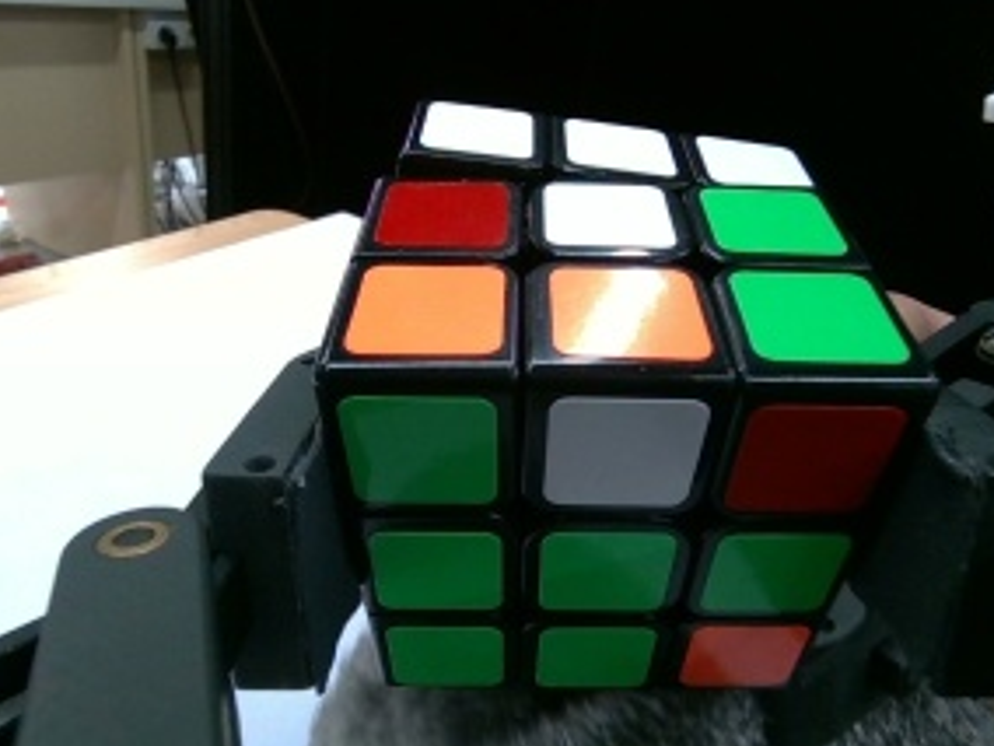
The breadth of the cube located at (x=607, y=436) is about 0.062 m.
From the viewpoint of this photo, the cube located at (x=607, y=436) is 0.081 m away.
